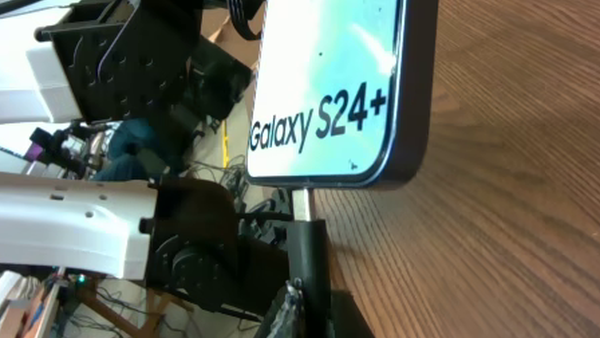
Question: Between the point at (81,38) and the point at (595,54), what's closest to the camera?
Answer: the point at (81,38)

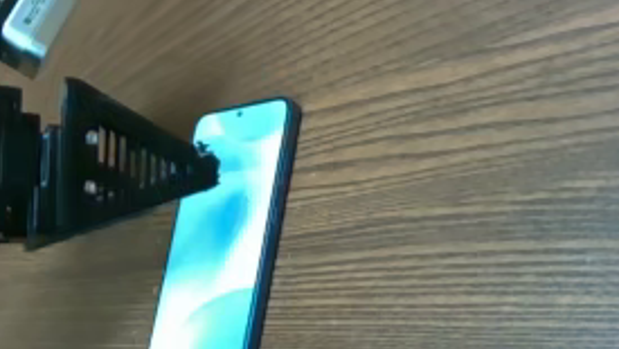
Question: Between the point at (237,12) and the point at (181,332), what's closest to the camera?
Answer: the point at (181,332)

